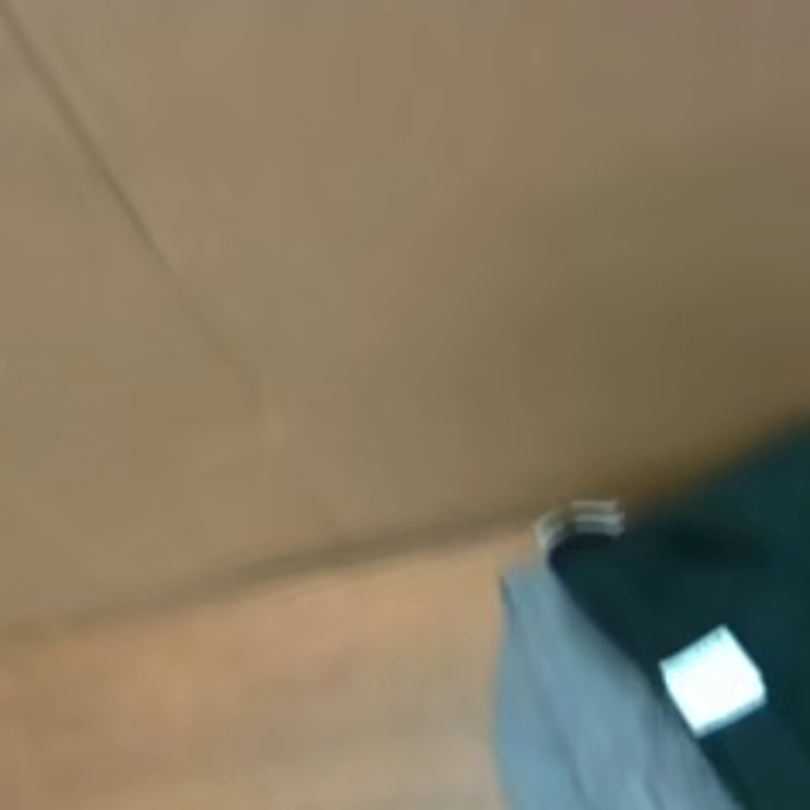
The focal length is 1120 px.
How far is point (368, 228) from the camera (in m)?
0.48
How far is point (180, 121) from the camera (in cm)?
42.7
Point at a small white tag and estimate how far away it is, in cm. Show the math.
Pixel: (712, 681)
Endpoints: (692, 647), (734, 718)
Size in the image = √((734 − 692)² + (718 − 647)²) = 82 px
Physical size ≈ 3.4 cm
Depth = focal length × physical size / size in the image = 1120 × 3.4 / 82 = 46.4 cm
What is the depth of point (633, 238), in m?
0.49
